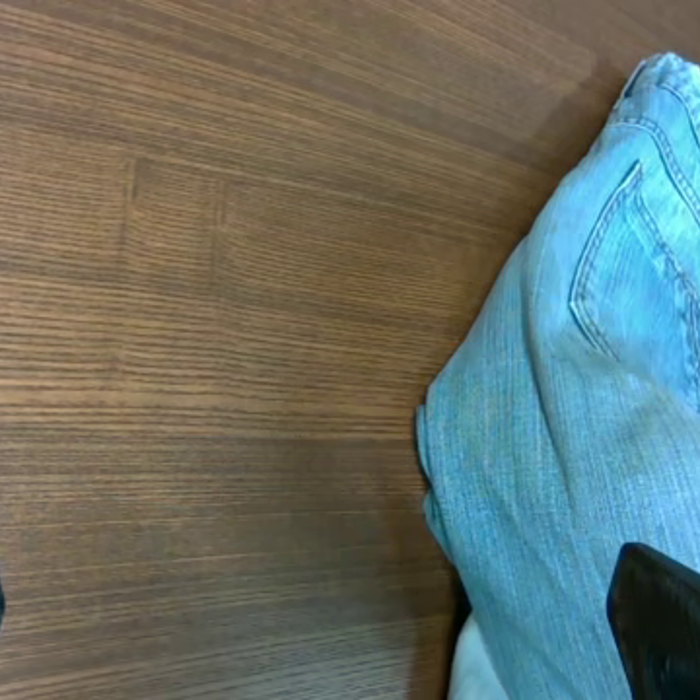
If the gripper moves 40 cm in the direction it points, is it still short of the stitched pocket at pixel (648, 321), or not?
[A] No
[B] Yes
A
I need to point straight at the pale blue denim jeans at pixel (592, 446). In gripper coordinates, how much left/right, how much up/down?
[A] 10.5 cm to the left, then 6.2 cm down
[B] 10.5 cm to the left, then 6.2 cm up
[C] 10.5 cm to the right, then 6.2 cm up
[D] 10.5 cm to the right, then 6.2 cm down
D
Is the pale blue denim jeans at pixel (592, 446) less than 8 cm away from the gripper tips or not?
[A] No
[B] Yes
A
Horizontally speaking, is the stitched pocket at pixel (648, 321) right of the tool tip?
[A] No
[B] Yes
B
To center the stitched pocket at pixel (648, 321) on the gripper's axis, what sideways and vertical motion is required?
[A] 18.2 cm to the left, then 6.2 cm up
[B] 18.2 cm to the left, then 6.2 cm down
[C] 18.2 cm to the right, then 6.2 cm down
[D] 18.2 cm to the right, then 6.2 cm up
C
